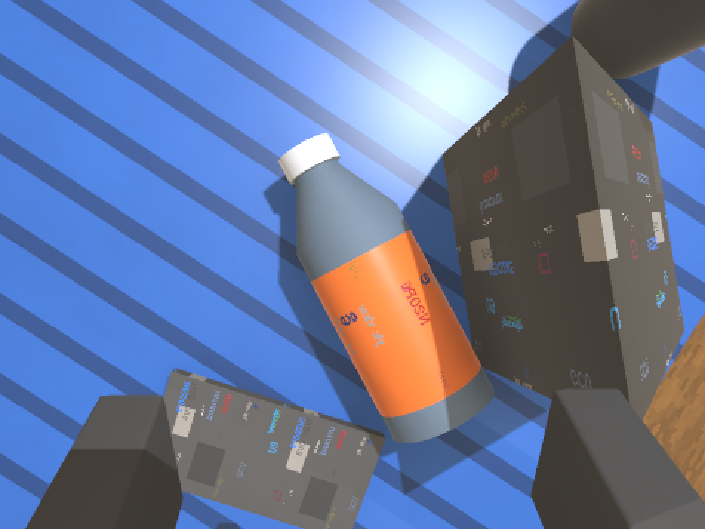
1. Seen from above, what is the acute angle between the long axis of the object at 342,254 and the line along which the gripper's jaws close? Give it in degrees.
63
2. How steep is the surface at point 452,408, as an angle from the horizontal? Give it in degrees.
4
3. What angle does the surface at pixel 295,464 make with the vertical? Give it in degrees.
79
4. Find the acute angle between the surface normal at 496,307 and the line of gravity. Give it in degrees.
90
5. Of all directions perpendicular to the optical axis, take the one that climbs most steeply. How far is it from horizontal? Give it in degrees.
6
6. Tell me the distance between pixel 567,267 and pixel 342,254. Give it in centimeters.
11
